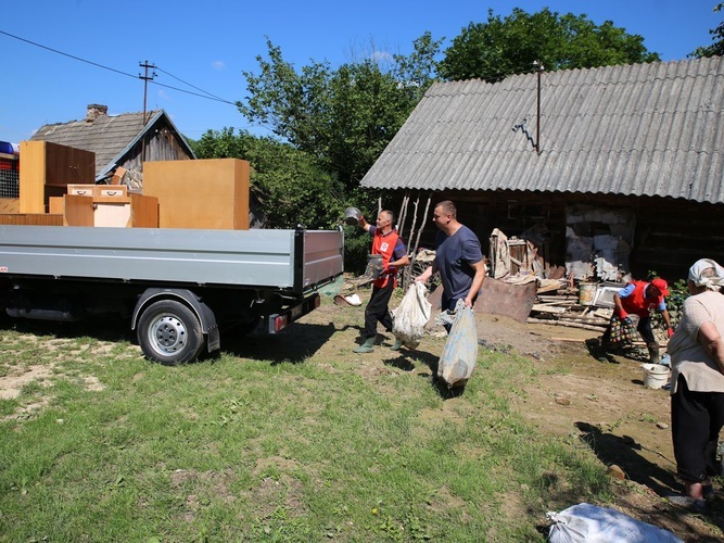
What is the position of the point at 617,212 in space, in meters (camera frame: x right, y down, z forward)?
(4.89, -1.13, 10.44)

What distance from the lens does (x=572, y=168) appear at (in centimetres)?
1046

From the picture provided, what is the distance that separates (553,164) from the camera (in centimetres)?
1073

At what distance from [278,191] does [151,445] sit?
1207cm

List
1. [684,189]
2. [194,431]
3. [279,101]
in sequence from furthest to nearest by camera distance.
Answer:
1. [279,101]
2. [684,189]
3. [194,431]

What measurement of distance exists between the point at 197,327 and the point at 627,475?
4.14 meters

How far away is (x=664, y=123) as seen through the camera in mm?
10586

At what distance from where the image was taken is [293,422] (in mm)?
4458

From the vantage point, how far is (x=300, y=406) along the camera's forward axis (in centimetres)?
483

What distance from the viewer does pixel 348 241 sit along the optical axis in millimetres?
14136

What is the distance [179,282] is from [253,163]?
11.9 m

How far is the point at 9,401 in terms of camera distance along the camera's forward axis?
4663mm

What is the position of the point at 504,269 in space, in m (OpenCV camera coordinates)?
(2.88, -0.03, 10.99)

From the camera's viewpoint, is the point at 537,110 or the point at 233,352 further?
the point at 537,110

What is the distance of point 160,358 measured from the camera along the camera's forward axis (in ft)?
19.0

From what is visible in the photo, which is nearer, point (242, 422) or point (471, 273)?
point (242, 422)

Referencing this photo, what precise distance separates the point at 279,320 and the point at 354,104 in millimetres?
11614

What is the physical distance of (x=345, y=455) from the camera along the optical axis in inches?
153

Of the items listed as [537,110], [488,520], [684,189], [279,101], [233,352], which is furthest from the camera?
[279,101]

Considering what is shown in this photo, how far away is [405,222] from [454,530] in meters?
10.1

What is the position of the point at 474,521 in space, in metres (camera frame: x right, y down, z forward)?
(0.67, 1.49, 3.22)

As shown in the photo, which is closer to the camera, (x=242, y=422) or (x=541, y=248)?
(x=242, y=422)

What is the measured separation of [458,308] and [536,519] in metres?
2.18
